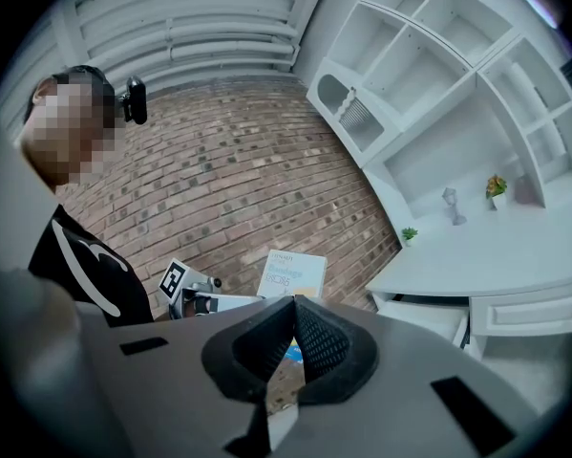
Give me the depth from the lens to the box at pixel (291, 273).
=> It's about 19.1 cm away.
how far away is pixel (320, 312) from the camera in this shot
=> Maybe 8.0 cm.
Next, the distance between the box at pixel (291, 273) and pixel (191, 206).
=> Around 57.0 cm.
